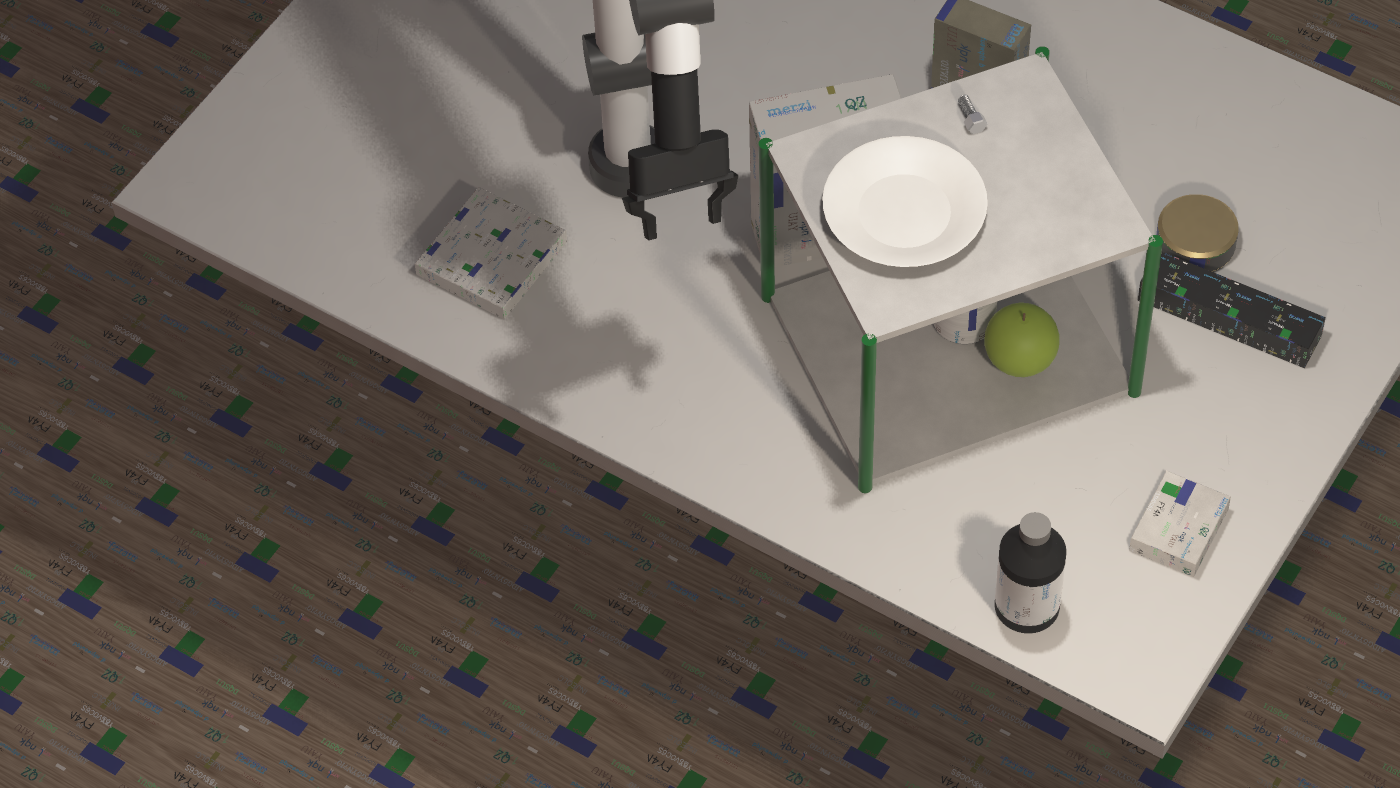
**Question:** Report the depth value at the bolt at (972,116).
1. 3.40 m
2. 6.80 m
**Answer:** 1. 3.40 m

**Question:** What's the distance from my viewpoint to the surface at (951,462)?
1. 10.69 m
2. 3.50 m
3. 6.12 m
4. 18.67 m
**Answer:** 2. 3.50 m

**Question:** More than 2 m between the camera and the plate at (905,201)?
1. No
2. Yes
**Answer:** 2. Yes

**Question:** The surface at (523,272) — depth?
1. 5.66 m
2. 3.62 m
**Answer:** 2. 3.62 m

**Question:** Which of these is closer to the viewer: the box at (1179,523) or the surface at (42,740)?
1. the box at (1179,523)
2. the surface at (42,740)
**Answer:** 1. the box at (1179,523)

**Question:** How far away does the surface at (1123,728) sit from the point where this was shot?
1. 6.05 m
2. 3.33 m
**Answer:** 2. 3.33 m

